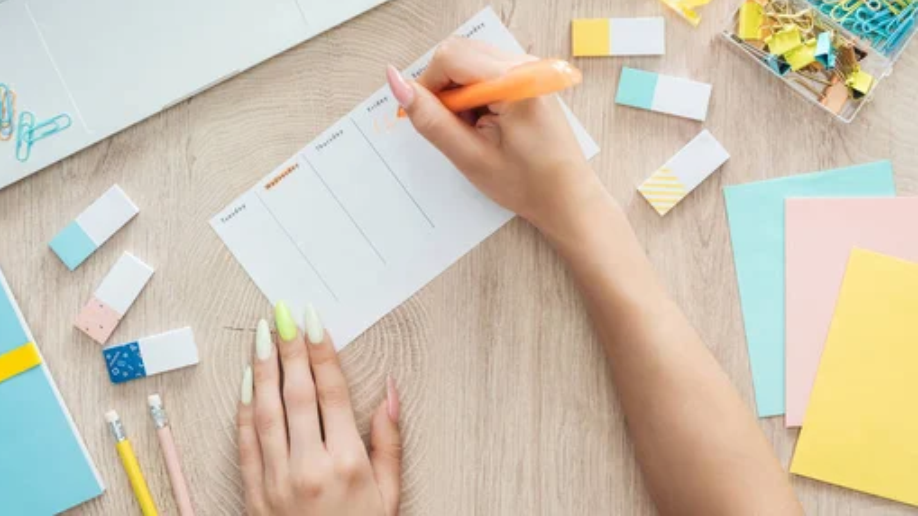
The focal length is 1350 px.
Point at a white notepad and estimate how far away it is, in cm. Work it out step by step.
Location: (363, 211)
Opposite edges: (262, 287), (572, 114)
Size in pixels = √((572 - 262)² + (287 - 114)²) = 355 px
True size ≈ 19.6 cm
Depth = focal length × true size / size in pixels = 1350 × 19.6 / 355 = 74.5 cm
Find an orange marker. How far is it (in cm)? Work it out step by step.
Location: (513, 85)
Opposite edges: (399, 112), (579, 71)
Size in pixels = √((579 - 399)² + (112 - 71)²) = 185 px
True size ≈ 8.9 cm
Depth = focal length × true size / size in pixels = 1350 × 8.9 / 185 = 64.9 cm
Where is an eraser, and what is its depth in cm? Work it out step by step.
Location: (662, 94)
Opposite edges: (617, 85), (707, 103)
Size in pixels = √((707 - 617)² + (103 - 85)²) = 92 px
True size ≈ 5.1 cm
Depth = focal length × true size / size in pixels = 1350 × 5.1 / 92 = 74.8 cm
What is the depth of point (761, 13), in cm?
73.8
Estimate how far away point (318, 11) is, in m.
0.730
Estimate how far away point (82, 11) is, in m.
0.727
